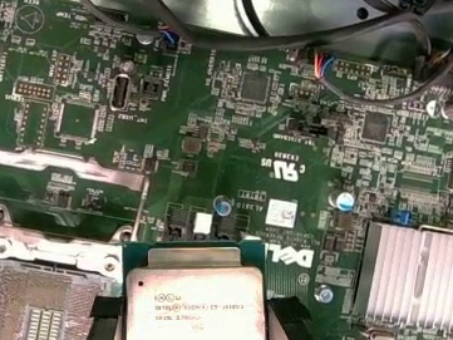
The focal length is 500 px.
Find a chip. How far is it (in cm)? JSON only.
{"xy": [378, 123], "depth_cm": 22.4}
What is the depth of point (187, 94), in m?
0.219
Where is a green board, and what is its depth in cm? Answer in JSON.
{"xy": [210, 123], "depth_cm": 21.9}
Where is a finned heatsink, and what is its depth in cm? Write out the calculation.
Pixel: (413, 277)
Endpoints: (405, 326), (421, 231)
Apparent span = √((421 − 405)² + (326 − 231)²) = 96 px
Physical span ≈ 4.3 cm
Distance from the camera = focal length × physical span / apparent span = 500 × 4.3 / 96 = 22.4 cm
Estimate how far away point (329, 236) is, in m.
0.223
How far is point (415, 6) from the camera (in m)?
0.139
